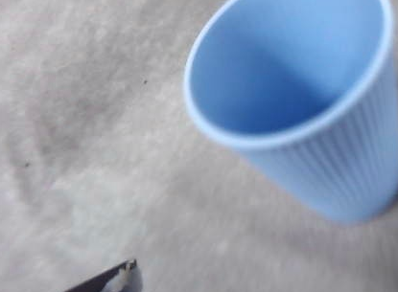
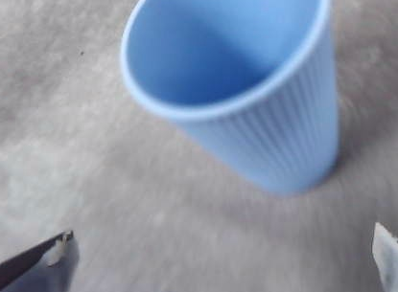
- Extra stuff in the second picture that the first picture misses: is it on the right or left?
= right
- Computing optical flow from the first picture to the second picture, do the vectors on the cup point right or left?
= left
